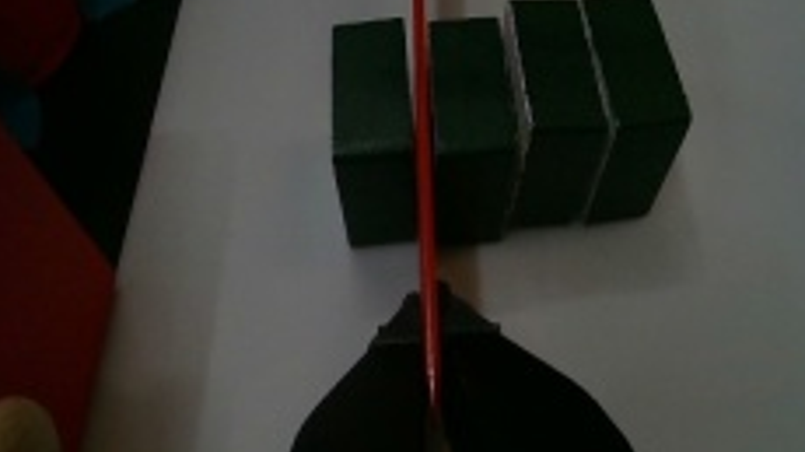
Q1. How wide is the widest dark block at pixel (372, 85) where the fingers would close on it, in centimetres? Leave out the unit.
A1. 2

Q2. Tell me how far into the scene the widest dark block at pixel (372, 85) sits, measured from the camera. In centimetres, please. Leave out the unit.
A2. 15

